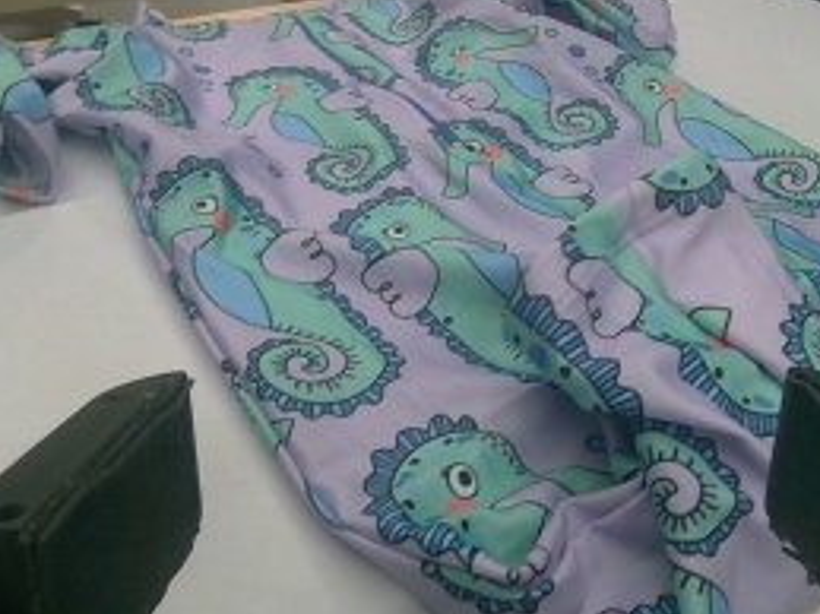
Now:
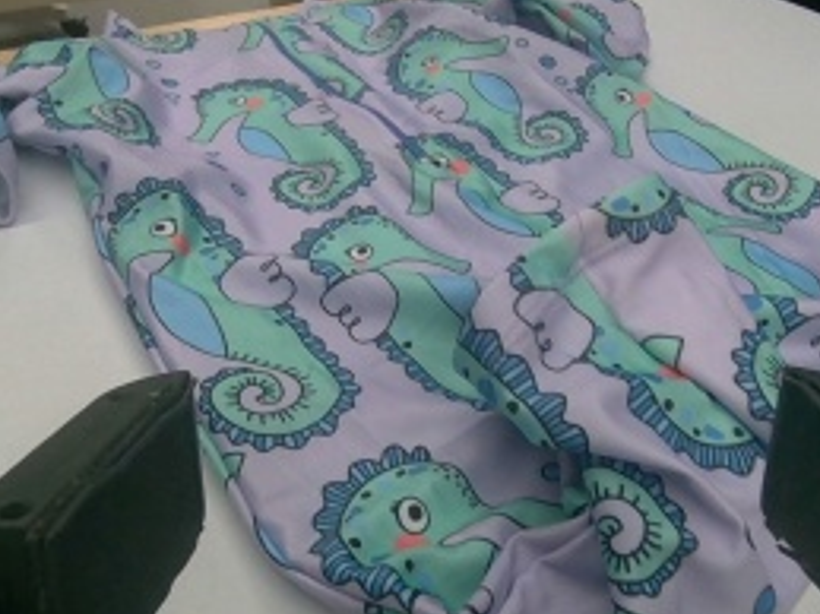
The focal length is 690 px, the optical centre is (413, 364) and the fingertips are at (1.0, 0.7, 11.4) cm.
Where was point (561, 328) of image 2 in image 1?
[610, 298]
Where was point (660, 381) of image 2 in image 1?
[710, 350]
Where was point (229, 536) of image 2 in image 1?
[279, 499]
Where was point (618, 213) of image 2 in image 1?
[667, 185]
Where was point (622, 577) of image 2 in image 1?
[678, 537]
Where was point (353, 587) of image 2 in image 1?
[410, 544]
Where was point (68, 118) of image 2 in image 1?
[107, 100]
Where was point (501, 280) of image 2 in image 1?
[552, 249]
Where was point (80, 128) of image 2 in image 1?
[120, 109]
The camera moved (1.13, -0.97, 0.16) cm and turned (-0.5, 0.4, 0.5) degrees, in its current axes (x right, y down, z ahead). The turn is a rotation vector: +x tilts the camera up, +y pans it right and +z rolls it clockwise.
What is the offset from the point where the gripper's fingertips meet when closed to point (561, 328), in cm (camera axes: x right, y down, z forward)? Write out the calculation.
In image 1: (610, 298)
Lens distortion: small
Corrected for the turn = (610, 298) rotated by (0.5, -0.4, -0.5) degrees = (604, 290)
Shift in x = 604 - 561 = 43 px
Pixels from centre = 604 - 413 = 191 px
Depth = (focal length · move right - pixels from centre · move ahead) / shift = (690 · 1.13 - 191 · 0.16) / 43 = (779.7 - 30.56) / 43 = 749.14 / 43 = 17.4 cm
Right of the camera = (x - centre x) · depth / focal length = (561 - 413) · 17.4 / 690 = 3.7 cm
Down from the camera = (y - centre y) · depth / focal length = (328 - 364) · 17.4 / 690 = -0.9 cm
Offset = (right, down, depth) - fingertips = (3.7, -0.9, 17.4) - (1.0, 0.7, 11.4) = (2.7, -1.6, 6.0) cm
Is that point where the fingertips would close? no
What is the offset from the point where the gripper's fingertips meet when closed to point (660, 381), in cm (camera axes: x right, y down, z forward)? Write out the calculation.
In image 1: (710, 350)
Lens distortion: small
Corrected for the turn = (710, 350) rotated by (0.5, -0.4, -0.5) degrees = (704, 341)
Shift in x = 704 - 660 = 44 px
Pixels from centre = 704 - 413 = 291 px
Depth = (focal length · move right - pixels from centre · move ahead) / shift = (690 · 1.13 - 291 · 0.16) / 44 = (779.7 - 46.56) / 44 = 733.14 / 44 = 16.7 cm
Right of the camera = (x - centre x) · depth / focal length = (660 - 413) · 16.7 / 690 = 6.0 cm
Down from the camera = (y - centre y) · depth / focal length = (381 - 364) · 16.7 / 690 = 0.4 cm
Offset = (right, down, depth) - fingertips = (6.0, 0.4, 16.7) - (1.0, 0.7, 11.4) = (5.0, -0.3, 5.3) cm
Is that point where the fingertips would close? no
